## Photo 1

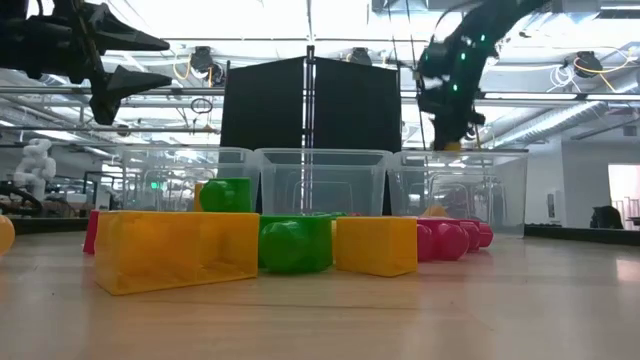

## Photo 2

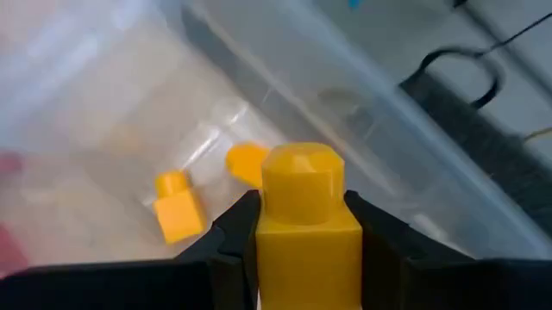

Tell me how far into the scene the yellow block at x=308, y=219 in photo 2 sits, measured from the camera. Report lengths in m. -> 0.081 m from the camera.
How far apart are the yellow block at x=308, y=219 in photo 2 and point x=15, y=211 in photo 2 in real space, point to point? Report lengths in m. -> I get 0.293 m.
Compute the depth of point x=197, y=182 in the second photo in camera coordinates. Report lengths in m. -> Roughly 0.267 m from the viewpoint.
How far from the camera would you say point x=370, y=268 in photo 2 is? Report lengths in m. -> 0.080 m, roughly.
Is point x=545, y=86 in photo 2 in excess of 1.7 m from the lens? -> Nope
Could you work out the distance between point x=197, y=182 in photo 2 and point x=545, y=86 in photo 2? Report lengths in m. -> Around 1.403 m.
